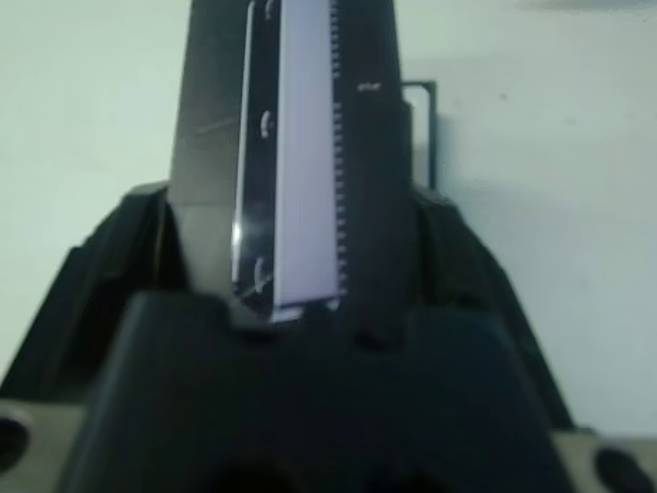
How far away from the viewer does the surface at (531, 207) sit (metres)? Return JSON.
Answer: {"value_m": 0.187}
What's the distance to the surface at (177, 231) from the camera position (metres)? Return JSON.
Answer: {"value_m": 0.092}
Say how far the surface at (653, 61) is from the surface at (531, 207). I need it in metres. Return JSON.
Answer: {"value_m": 0.097}
